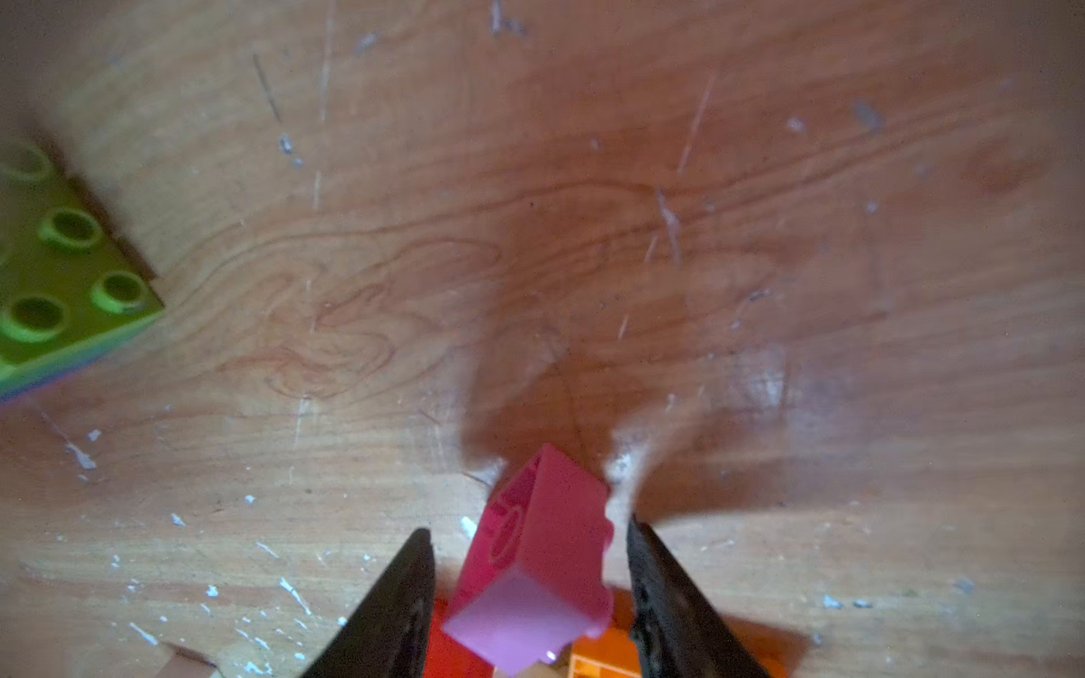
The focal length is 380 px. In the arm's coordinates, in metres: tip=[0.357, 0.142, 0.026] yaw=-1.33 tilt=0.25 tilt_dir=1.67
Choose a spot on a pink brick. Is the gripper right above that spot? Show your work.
Pink brick: at (533, 599)
Spot straight below the gripper: (533, 546)
Gap right in the image ≈ 0.004 m
Gap up in the image ≈ 0.013 m (as if seen from straight overhead; perspective puts the point's pixel below the landing spot)
Image right, in the arm's axes = (cos(yaw), sin(yaw)) = (cos(-1.33), sin(-1.33)) = (0.238, -0.971)
Image up, in the arm's axes = (-sin(yaw), cos(yaw)) = (0.971, 0.238)
Move = gap right × image right + gap up × image up = 0.004 × (0.238, -0.971) + 0.013 × (0.971, 0.238) = (0.014, -0.001) m
New position = tip + move = (0.357, 0.142) + (0.014, -0.001) = (0.371, 0.141) m
Length of the move = √(0.014² + (-0.001)²) = 0.014 m
Lined up (within 0.02 m)? 0.014 < 0.02, so yes
